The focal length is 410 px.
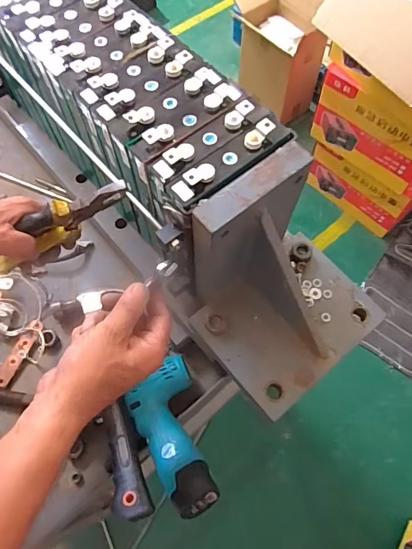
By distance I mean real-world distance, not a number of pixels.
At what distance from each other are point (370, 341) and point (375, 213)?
44.4 cm

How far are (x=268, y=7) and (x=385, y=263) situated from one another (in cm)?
103.9

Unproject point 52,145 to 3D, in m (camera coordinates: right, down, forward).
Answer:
(-0.254, -0.213, 0.671)

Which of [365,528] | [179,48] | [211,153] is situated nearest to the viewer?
[211,153]

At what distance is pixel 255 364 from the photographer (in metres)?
0.49

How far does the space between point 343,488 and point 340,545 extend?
0.14m

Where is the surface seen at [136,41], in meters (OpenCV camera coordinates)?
(-0.077, -0.257, 0.450)

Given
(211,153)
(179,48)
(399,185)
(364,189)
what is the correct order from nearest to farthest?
(211,153)
(179,48)
(399,185)
(364,189)

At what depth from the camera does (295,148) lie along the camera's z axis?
1.278 feet

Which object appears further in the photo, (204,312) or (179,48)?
(204,312)

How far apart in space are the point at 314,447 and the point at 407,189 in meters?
0.81

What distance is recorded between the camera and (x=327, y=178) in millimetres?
1466

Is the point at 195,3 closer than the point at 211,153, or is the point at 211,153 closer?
the point at 211,153

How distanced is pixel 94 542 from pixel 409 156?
1382mm

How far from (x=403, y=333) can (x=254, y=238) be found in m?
1.09

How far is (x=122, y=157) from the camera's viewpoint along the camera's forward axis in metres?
0.43

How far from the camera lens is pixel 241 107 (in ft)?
1.31

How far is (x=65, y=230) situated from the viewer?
466mm

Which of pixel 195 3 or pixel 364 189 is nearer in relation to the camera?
pixel 364 189

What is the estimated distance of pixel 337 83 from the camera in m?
1.14

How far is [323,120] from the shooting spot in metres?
1.27

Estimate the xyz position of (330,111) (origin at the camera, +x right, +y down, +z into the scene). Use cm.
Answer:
(37.6, -49.4, 122.9)

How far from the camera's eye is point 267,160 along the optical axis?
15.24 inches
